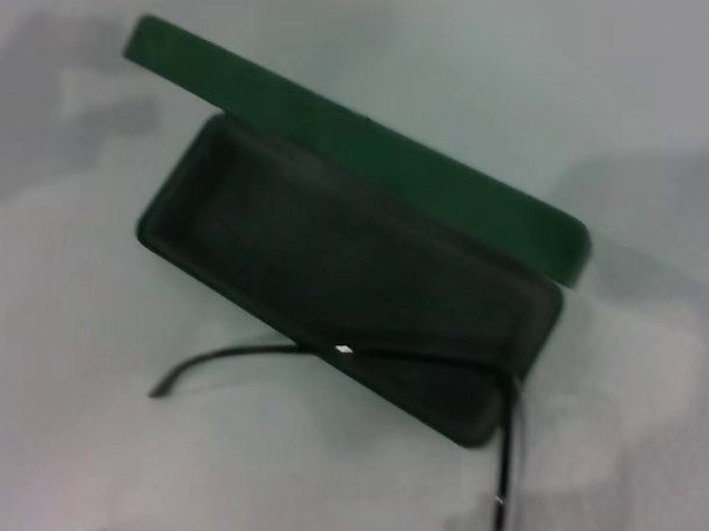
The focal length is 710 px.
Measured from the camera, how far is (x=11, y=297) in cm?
30.7

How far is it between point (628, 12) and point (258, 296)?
18.4cm

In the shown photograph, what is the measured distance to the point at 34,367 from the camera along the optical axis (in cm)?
29.8

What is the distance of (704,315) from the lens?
25.6cm

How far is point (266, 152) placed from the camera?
0.30 meters

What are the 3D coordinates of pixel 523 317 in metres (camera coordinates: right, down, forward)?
(0.063, 0.019, 0.263)

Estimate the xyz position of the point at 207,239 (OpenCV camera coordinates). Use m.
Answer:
(-0.060, -0.011, 0.294)

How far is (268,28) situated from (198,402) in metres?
0.16

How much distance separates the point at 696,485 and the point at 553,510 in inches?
1.92

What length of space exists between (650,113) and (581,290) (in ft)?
0.24

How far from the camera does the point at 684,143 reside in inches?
10.53

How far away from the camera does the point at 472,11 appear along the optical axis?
29.5 centimetres

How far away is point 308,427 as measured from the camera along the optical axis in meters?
0.27

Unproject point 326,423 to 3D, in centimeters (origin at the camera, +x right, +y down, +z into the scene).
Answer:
(-1.1, 6.0, 27.2)

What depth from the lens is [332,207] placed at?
0.29m

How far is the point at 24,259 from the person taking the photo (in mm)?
310

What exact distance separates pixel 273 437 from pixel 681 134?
192 mm

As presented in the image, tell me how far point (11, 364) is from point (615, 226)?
0.816ft
